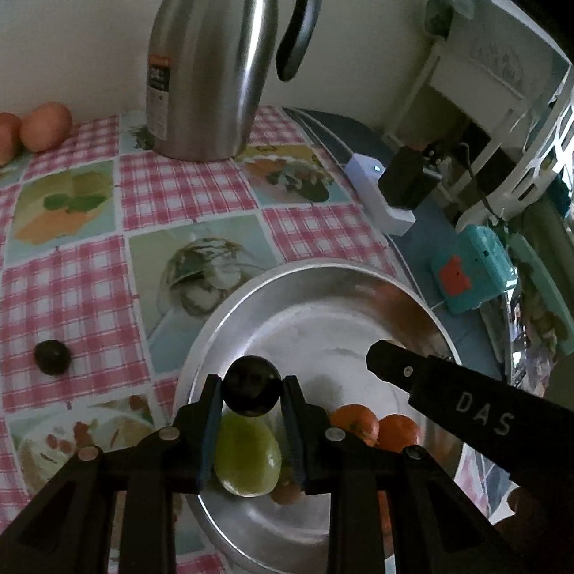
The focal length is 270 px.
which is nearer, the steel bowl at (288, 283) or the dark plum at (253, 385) The dark plum is closer.
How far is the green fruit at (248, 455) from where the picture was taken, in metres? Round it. Estimated at 0.13 metres.
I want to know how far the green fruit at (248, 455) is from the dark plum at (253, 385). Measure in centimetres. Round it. I'd say 5 centimetres.
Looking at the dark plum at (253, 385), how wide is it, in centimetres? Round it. 3 centimetres
